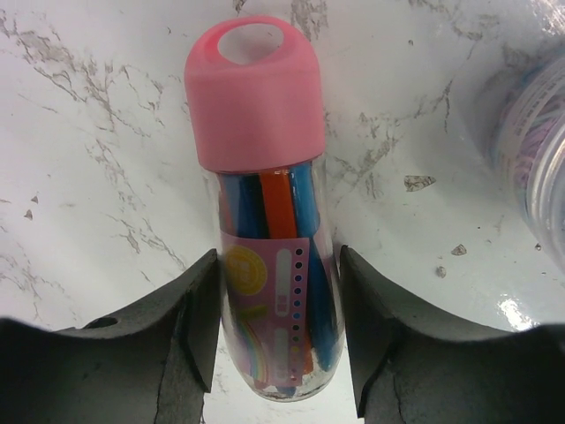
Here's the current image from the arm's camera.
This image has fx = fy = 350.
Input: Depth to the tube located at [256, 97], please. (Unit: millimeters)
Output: 96
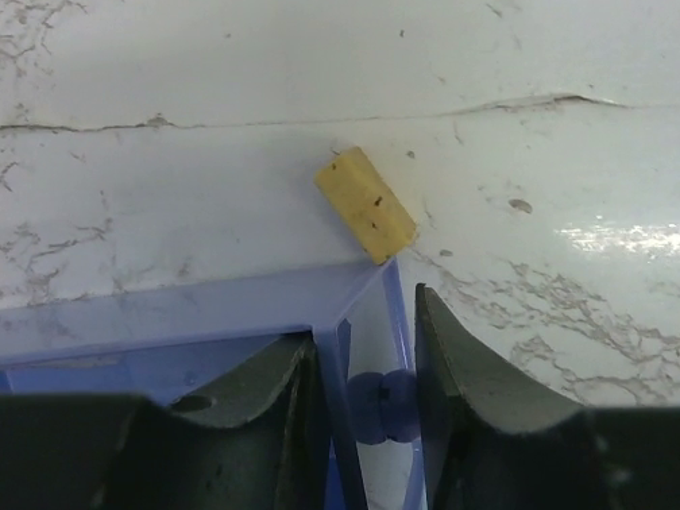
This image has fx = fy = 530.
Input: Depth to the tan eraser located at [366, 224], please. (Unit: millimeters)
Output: 156
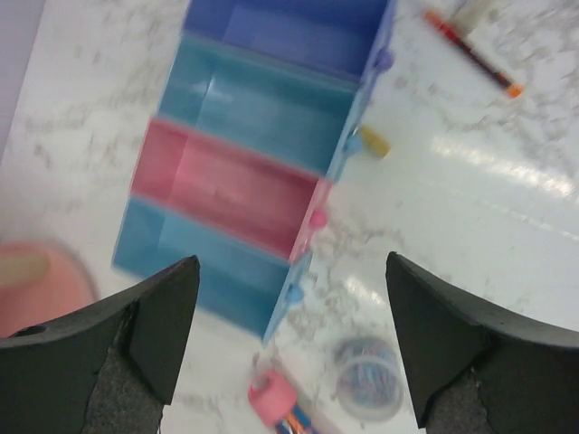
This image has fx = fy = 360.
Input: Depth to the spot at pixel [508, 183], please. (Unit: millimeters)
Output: 323
